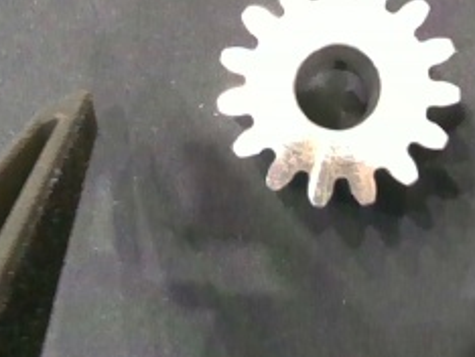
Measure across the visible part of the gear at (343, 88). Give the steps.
True size ≈ 3.8 cm
Edges: (246, 80), (456, 98)
Apparent size = √((456 - 246)² + (98 - 80)²) = 211 px
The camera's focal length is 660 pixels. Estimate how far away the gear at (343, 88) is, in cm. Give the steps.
Depth = focal length · true size / apparent size = 660 · 3.8 / 211 = 11.9 cm
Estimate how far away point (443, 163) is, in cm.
14.3
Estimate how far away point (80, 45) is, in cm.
14.6
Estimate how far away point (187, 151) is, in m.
0.145
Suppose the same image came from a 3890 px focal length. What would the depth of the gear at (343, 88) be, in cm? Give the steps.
Depth = focal length · true size / apparent size = 3890 · 3.8 / 211 = 70.1 cm
